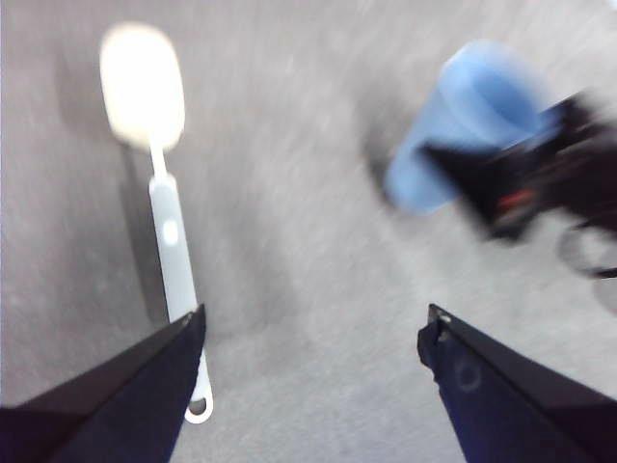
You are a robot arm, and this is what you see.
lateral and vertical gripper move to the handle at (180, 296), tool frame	left: 9.1 cm / down: 7.3 cm
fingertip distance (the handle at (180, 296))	18.8 cm
